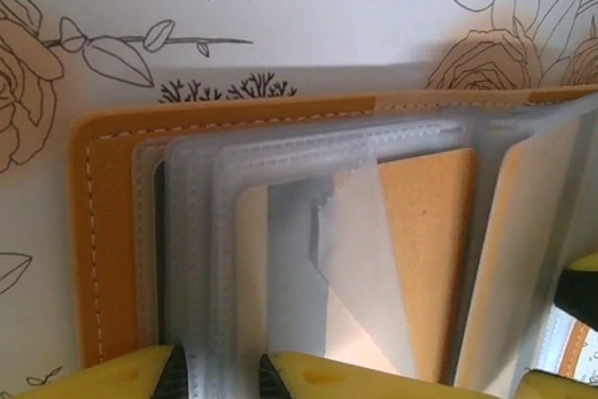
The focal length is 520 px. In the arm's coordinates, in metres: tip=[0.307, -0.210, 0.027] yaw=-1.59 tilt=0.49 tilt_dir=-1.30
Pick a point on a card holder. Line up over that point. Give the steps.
Card holder: pixel (107, 245)
Going straight down, the gripper lands at: (245, 368)
Error right in the picture: about -0.019 m
Error up in the picture: about 0.025 m
Picture right, in the arm's axes = (cos(yaw), sin(yaw)) = (cos(-1.59), sin(-1.59)) = (-0.019, -1.000)
Picture up, in the arm's axes = (-sin(yaw), cos(yaw)) = (1.000, -0.019)
Move = error right * picture right + error up * picture up = -0.019 * (-0.019, -1.000) + 0.025 * (1.000, -0.019) = (0.025, 0.019) m
Target = tip + move = (0.307, -0.210) + (0.025, 0.019) = (0.332, -0.191) m
Distance to move = sqrt(0.025^2 + 0.019^2) = 0.031 m
Lined up before the move (within 0.02 m)? 0.031 >= 0.02, so no
